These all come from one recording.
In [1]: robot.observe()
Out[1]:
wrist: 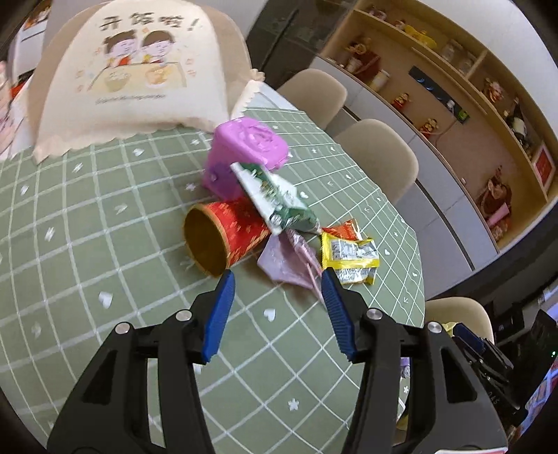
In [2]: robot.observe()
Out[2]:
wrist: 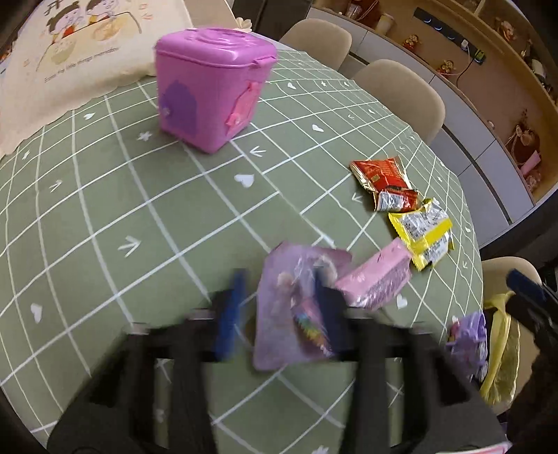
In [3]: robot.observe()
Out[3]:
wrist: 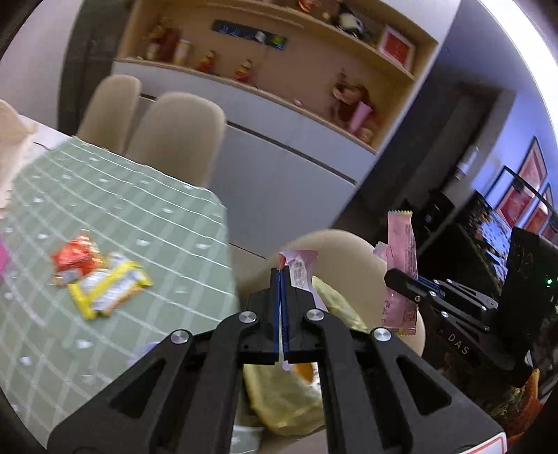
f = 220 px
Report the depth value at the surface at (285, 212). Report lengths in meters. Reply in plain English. Approximately 1.221 meters.
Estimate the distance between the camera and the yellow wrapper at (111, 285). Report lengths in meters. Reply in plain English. It's about 0.213 meters away.
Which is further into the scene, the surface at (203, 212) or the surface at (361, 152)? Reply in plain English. I'd go with the surface at (361, 152).
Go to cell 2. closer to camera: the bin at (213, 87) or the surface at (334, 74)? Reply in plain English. The bin at (213, 87) is nearer the lens.
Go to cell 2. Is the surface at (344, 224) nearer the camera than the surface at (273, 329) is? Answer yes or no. No.
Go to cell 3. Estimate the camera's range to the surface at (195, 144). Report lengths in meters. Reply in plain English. Roughly 0.743 meters from the viewpoint.
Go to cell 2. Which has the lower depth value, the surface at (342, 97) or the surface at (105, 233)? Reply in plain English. the surface at (105, 233)
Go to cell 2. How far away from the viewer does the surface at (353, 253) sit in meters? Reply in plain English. Somewhere near 0.163 meters.
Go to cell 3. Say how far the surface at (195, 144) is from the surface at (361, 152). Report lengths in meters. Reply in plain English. Close to 0.770 meters.
